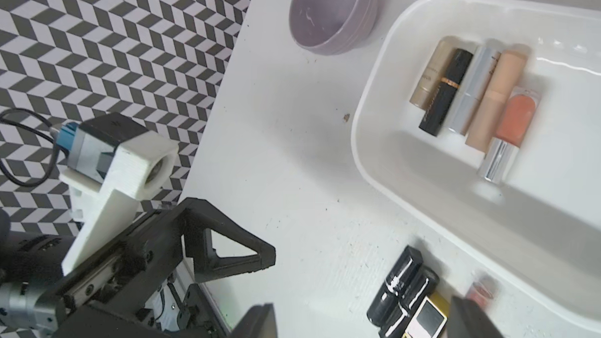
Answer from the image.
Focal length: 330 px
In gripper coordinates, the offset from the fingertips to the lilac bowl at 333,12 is 1.0 cm to the left, 1.5 cm up and 37.7 cm forward.
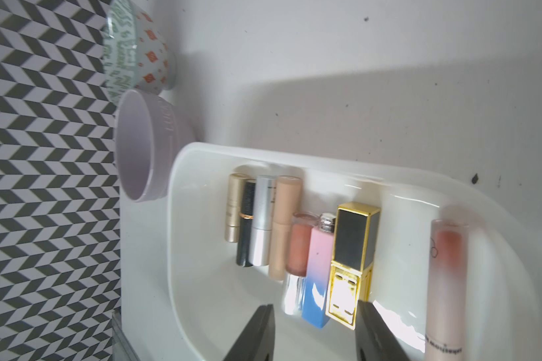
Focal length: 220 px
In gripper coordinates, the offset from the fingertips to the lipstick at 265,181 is 3.3 cm to the left, 0.8 cm up and 10.4 cm forward.
